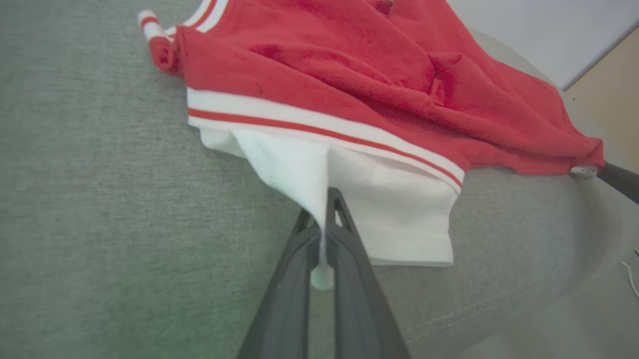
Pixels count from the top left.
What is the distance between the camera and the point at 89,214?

8.3cm

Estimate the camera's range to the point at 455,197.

15.2cm

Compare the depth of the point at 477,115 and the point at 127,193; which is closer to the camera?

the point at 127,193

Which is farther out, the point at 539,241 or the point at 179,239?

the point at 539,241

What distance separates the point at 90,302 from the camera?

7.4cm

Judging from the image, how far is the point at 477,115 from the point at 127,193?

23.4cm

